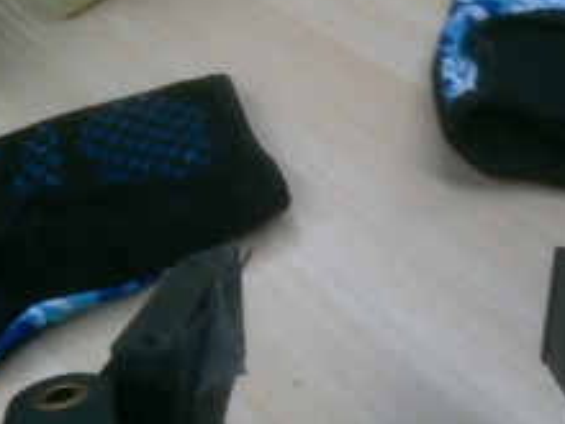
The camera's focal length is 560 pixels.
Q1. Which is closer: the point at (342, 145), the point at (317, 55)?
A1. point at (342, 145)

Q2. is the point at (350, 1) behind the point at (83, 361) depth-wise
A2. yes

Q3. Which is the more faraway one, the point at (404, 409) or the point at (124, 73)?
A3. point at (124, 73)

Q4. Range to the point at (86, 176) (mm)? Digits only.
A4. 191

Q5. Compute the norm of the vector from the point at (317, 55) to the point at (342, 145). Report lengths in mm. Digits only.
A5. 48

